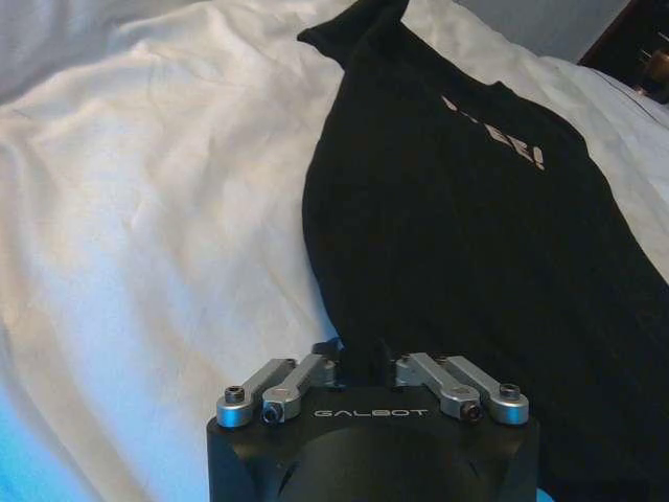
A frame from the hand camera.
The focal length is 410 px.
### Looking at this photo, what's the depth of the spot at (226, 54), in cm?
37.3 centimeters.

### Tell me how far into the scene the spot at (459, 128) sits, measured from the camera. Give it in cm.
47.4 centimeters.

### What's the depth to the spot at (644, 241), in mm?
579 millimeters.

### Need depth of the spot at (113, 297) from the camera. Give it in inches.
7.5 inches.

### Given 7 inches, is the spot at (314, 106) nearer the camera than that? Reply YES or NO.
NO.

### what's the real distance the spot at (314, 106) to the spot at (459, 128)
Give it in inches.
7.6 inches.

